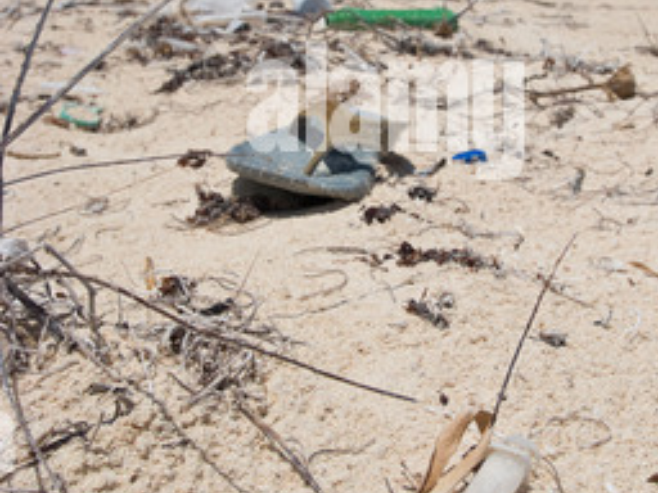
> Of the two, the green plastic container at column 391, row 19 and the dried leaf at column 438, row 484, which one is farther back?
The green plastic container, by depth.
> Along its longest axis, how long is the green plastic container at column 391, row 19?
Around 0.26 metres, longest side.
